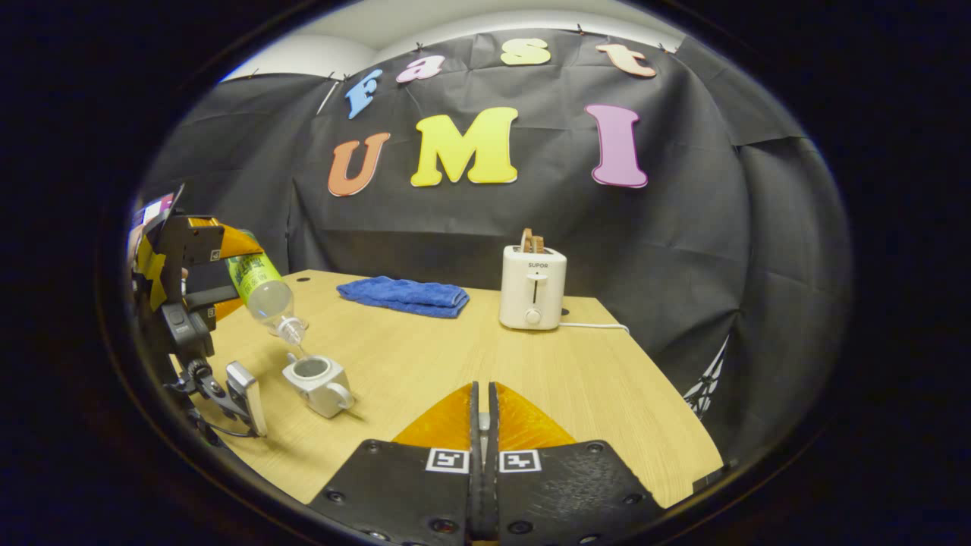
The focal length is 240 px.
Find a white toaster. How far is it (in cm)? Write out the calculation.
Location: (534, 270)
Opposite edges: (501, 286), (563, 290)
Apparent span = sqrt((563 - 501)^2 + (290 - 286)^2) = 62 px
Actual span ≈ 12.3 cm
Distance = focal length * actual span / apparent span = 240 * 12.3 / 62 = 47.6 cm
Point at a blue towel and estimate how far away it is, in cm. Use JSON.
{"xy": [422, 298], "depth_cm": 57.3}
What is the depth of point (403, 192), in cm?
74.5
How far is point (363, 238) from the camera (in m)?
0.814
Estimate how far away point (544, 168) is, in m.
0.604
